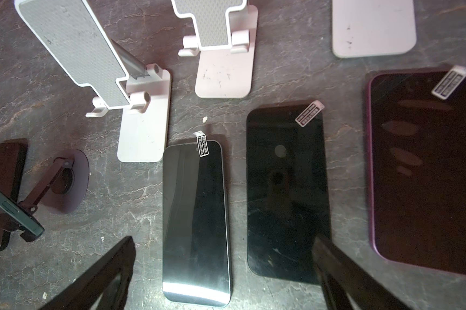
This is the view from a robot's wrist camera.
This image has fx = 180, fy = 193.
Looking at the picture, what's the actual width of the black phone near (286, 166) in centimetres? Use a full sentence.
To fit around the black phone near (286, 166), the fingers should spread 7.1 cm.

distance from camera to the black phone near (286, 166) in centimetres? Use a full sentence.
From where the picture was taken, the black phone near (286, 166) is about 17.2 cm away.

